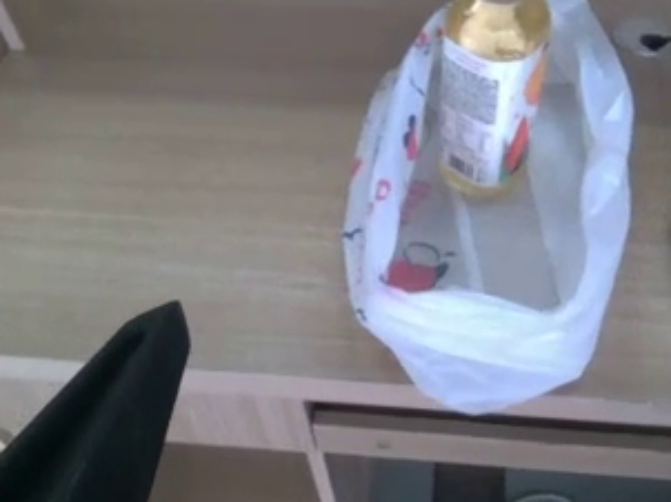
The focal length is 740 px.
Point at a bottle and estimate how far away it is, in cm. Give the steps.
Location: (496, 21)
Opposite edges: (442, 62), (544, 74)
Size in pixels = √((544 − 442)² + (74 − 62)²) = 103 px
Real size ≈ 6.8 cm
Distance from the camera = focal length × real size / size in pixels = 740 × 6.8 / 103 = 48.9 cm
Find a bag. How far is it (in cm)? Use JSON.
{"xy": [461, 325], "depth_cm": 41.2}
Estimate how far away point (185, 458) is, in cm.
109.9
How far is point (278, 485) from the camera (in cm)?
108.0
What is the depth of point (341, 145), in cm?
60.7
